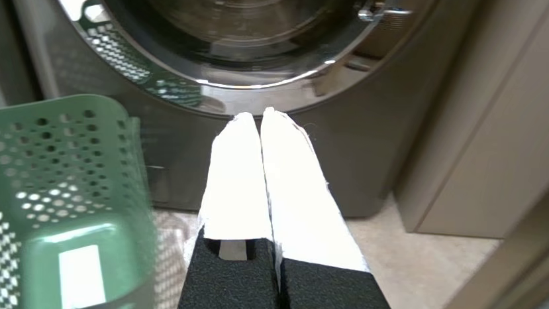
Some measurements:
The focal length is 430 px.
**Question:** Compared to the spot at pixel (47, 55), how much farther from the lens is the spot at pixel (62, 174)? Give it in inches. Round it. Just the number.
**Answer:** 5

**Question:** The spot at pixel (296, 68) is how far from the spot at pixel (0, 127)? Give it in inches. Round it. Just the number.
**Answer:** 19

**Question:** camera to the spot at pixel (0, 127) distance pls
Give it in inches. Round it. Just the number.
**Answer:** 25

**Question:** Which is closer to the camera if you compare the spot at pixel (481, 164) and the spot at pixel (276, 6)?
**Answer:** spot at pixel (276, 6)

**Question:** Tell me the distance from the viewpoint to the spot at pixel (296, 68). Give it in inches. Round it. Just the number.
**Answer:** 25

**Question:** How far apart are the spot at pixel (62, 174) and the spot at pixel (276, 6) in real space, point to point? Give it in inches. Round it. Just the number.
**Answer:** 19

